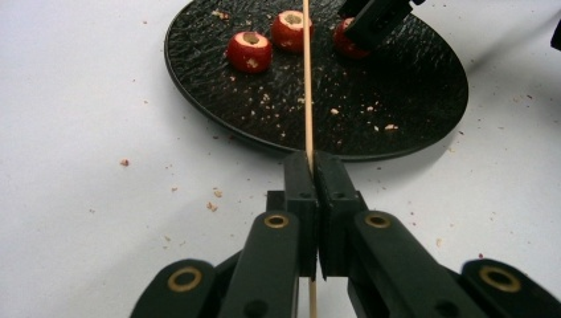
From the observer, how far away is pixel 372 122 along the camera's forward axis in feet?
0.57

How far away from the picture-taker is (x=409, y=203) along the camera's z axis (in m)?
0.16

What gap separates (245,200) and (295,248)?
0.09 m

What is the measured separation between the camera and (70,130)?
0.16 metres

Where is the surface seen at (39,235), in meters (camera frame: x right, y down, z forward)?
(-0.108, 0.034, 0.127)

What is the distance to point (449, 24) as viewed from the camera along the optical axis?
0.966ft

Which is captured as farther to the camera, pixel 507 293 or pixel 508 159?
pixel 508 159

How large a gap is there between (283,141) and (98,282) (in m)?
0.10

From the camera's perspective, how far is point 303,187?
0.08 m

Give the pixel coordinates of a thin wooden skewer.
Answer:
[306, 80]

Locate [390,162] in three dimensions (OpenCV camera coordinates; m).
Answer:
(0.067, 0.002, 0.174)

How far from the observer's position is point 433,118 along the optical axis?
0.17m

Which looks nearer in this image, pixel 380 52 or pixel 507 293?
pixel 507 293

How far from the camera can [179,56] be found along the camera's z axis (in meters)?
0.18

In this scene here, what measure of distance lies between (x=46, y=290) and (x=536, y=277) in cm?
22.1

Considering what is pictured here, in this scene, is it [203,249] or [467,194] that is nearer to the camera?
[203,249]

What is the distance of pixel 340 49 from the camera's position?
0.710ft

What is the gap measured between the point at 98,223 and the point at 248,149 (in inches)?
3.27
